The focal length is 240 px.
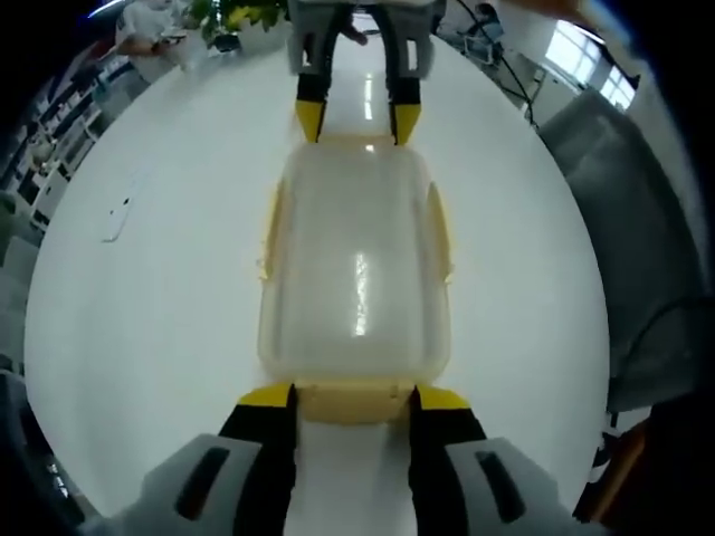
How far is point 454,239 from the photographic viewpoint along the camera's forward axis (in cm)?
16.0

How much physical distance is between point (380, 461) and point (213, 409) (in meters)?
0.110

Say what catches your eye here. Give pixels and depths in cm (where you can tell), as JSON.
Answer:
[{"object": "white table", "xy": [156, 290], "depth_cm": 14.2}, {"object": "end latch", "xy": [349, 395], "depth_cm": 10.3}, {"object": "yellow side latches", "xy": [269, 240], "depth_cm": 13.9}, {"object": "clear plastic food container", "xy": [355, 268]}]

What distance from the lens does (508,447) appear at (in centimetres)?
4.9

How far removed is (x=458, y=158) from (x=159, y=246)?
0.956 feet

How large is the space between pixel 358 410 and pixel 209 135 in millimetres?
312

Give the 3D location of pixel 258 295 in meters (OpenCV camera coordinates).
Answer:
(-0.061, 0.012, 0.143)

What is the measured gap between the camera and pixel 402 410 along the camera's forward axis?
106 millimetres

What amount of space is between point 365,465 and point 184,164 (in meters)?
0.318

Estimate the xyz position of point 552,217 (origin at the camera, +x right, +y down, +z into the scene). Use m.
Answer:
(0.207, -0.062, 0.174)

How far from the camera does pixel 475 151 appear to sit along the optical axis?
19.9 centimetres

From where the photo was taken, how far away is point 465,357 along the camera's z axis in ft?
0.432

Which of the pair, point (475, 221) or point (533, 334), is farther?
point (475, 221)

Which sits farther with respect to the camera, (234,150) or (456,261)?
(234,150)

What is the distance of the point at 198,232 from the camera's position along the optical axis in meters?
0.159

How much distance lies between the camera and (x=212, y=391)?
121mm

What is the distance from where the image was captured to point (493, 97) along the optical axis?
0.875ft

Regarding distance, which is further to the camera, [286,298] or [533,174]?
[533,174]
